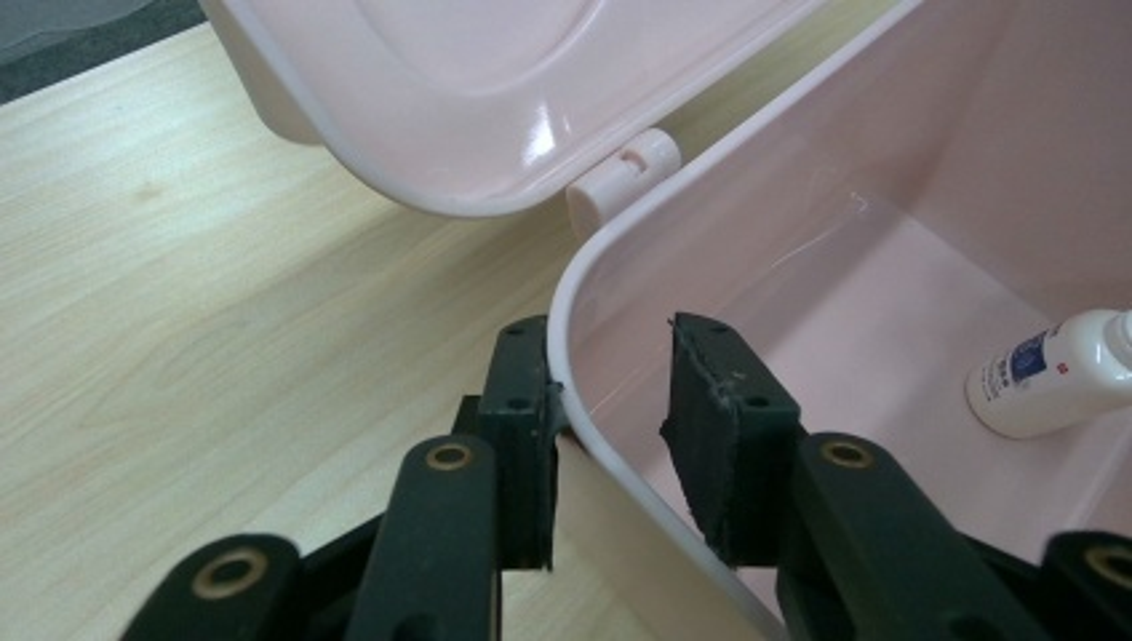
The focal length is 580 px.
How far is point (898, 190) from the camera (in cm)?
25.8
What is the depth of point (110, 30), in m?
1.193
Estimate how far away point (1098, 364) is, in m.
0.176
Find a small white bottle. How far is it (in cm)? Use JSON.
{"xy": [1047, 385], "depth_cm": 19.0}
